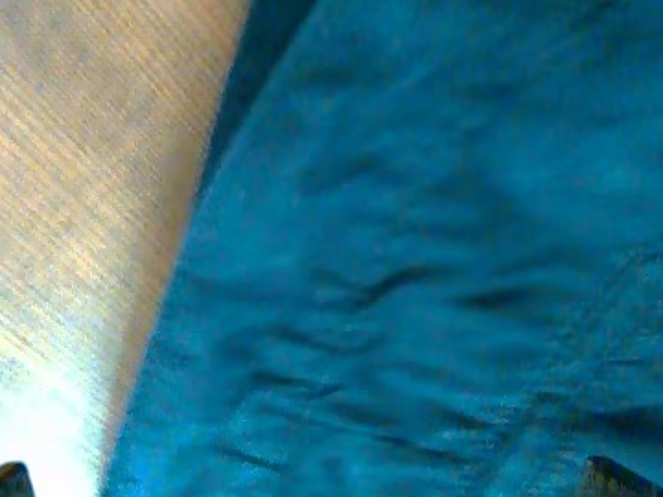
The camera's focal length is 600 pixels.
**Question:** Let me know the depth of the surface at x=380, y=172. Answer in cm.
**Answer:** Roughly 14.8 cm.

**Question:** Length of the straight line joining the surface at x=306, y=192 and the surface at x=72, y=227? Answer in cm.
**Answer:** I get 5.5 cm.

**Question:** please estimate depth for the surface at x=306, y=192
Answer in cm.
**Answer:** It's about 14.6 cm away.

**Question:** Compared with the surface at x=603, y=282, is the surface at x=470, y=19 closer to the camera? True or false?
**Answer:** true

